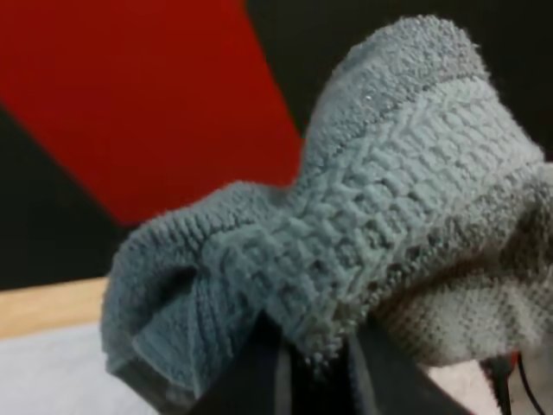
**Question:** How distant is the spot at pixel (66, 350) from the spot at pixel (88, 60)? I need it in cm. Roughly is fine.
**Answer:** Straight line: 25 cm.

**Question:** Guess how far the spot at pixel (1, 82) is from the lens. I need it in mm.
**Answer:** It's 451 mm away.

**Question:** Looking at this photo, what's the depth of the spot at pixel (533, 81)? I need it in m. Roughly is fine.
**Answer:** 0.56 m.

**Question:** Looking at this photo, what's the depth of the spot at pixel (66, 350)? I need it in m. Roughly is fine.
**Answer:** Its depth is about 0.32 m.

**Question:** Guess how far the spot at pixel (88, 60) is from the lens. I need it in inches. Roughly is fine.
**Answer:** Looks like 18 in.

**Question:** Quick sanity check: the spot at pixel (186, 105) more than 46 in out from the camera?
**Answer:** No.

